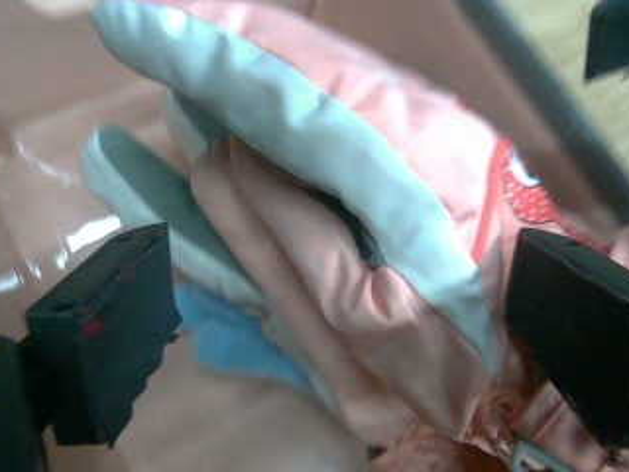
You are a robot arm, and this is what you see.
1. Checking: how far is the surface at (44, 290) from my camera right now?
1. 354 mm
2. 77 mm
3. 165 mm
3
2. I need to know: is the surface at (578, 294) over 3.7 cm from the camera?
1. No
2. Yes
2
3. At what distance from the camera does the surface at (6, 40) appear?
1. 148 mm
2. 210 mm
1
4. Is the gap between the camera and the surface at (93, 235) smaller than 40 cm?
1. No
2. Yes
2
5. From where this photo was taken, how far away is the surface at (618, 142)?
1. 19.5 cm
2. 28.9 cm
2
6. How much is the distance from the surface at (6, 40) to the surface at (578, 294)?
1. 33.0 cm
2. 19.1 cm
2
